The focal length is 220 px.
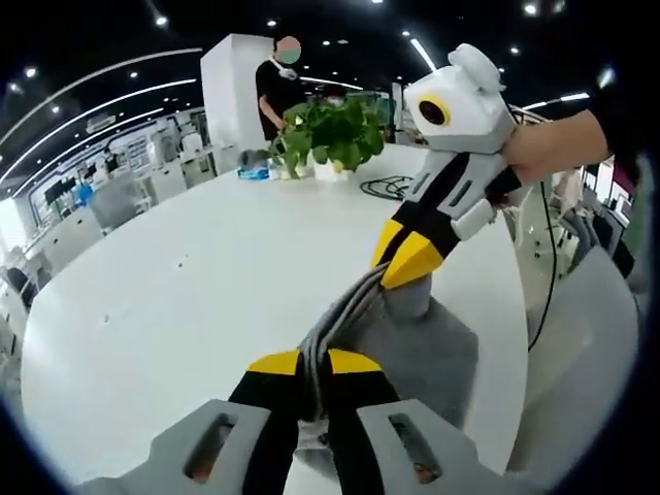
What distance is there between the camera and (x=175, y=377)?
0.611ft

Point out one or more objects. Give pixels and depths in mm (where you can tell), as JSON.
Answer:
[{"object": "person", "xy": [278, 93], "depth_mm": 1260}, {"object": "grey towel", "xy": [423, 356], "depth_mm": 204}, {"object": "white table", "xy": [186, 299], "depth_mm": 297}, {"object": "potted plant", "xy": [332, 131], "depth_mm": 554}, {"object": "black cable", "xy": [389, 187]}]

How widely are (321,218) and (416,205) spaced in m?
0.338

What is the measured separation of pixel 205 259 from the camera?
385mm

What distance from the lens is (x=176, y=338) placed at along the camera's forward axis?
235 millimetres

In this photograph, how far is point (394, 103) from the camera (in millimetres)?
1473

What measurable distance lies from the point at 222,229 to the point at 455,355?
0.515 m

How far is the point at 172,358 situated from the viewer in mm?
208

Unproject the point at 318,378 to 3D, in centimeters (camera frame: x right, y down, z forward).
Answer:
(-0.3, 6.5, 9.9)

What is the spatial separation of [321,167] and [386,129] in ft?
4.458

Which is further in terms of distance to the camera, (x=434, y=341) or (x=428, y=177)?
(x=434, y=341)

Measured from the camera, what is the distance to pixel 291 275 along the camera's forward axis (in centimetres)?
33.8

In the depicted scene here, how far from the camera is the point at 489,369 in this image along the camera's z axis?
0.571 ft

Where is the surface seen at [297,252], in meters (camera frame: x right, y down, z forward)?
(-0.047, 0.001, 0.390)

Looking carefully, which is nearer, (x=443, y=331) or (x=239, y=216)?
(x=443, y=331)

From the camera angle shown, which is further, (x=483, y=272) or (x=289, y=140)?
(x=289, y=140)

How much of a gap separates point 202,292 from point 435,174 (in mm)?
354

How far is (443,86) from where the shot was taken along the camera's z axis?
0.103 meters
